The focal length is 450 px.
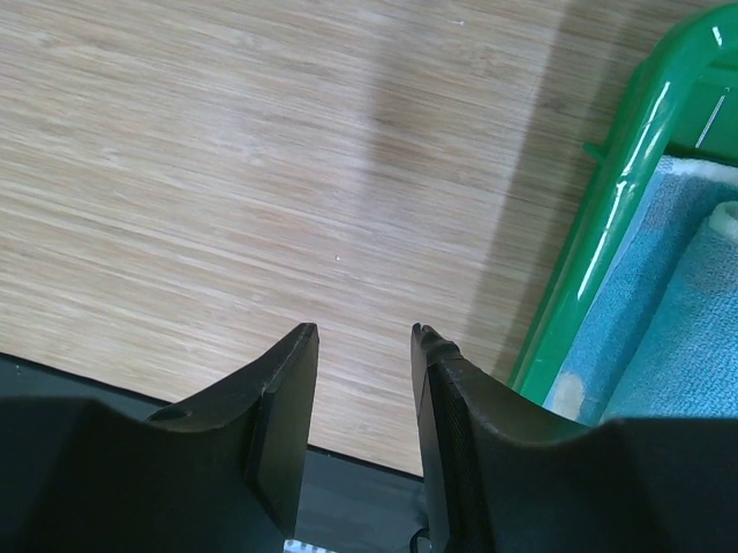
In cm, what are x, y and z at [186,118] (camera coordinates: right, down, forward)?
(-8.8, -7.5, 21.3)

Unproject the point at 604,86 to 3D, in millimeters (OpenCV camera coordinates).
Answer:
(94, -76, 180)

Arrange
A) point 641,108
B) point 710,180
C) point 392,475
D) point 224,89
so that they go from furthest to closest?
point 392,475 > point 224,89 > point 710,180 > point 641,108

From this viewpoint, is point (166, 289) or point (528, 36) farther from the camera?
point (166, 289)

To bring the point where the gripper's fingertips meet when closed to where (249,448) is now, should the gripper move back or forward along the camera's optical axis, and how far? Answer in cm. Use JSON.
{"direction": "back", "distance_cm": 8.0}

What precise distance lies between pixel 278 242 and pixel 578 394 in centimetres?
17.4

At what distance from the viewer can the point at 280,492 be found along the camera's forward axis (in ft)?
0.30

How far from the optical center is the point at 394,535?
34.0cm

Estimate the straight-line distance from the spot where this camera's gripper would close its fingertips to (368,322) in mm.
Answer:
104

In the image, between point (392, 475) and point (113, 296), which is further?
point (392, 475)

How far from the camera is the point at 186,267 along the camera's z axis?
0.838ft

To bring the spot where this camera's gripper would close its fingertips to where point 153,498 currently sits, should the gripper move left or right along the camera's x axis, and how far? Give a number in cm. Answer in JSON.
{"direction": "left", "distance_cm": 1.9}

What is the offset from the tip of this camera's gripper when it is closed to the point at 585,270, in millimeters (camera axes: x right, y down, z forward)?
(76, -20, 5)

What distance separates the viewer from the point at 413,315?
0.25 meters

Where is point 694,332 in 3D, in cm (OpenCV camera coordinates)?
(12.1, 2.1, 16.7)

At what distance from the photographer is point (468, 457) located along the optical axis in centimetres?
6.6

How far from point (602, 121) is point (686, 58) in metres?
0.07

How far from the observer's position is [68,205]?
0.813 feet

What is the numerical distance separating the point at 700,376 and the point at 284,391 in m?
0.16

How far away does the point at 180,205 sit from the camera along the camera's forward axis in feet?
0.78

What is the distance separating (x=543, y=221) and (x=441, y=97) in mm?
74

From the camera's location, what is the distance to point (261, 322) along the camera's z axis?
10.46 inches

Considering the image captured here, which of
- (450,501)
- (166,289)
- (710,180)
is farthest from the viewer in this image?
(166,289)

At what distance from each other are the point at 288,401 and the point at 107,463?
0.06m

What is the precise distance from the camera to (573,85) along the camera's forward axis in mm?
181

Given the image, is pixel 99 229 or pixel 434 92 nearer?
pixel 434 92

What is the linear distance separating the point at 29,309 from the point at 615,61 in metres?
0.36
